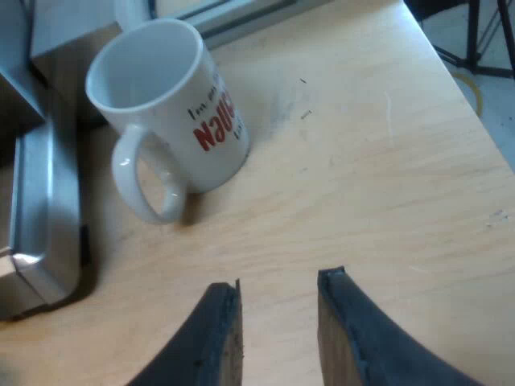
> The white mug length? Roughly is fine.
Approximately 5 inches
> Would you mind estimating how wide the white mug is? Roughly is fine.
Approximately 3 inches
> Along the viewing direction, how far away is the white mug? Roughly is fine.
Approximately 14 inches
